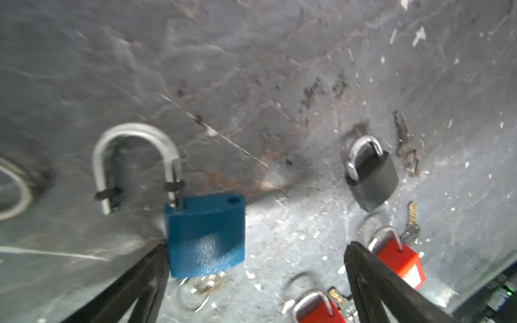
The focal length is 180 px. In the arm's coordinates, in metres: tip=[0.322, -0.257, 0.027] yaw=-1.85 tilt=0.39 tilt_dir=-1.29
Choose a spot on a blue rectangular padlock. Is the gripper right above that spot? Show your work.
Blue rectangular padlock: pixel (205, 235)
Where the gripper would land: (246, 234)
Offset right in the image ≈ -0.024 m
Offset up in the image ≈ 0.017 m
Image right, in the arm's axes = (cos(yaw), sin(yaw)) = (cos(-1.85), sin(-1.85)) = (-0.276, -0.961)
Image up, in the arm's axes = (-sin(yaw), cos(yaw)) = (0.961, -0.276)
Move = offset right × image right + offset up × image up = -0.024 × (-0.276, -0.961) + 0.017 × (0.961, -0.276) = (0.023, 0.018) m
Goal = tip + move = (0.322, -0.257) + (0.023, 0.018) = (0.345, -0.239) m
Length of the move = √(0.023² + 0.018²) = 0.029 m
Lined up (within 0.02 m)? 0.029 ≥ 0.02, so no
